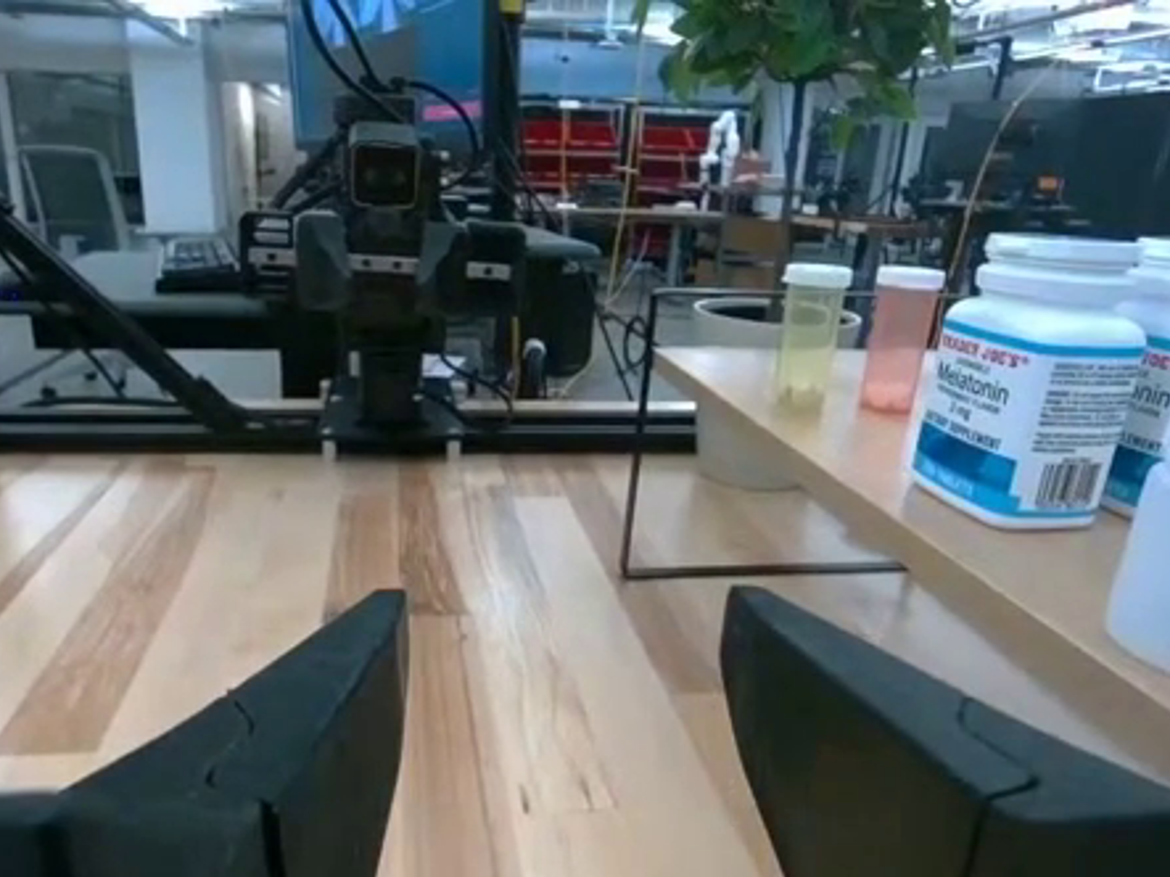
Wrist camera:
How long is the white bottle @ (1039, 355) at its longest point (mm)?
~81 mm
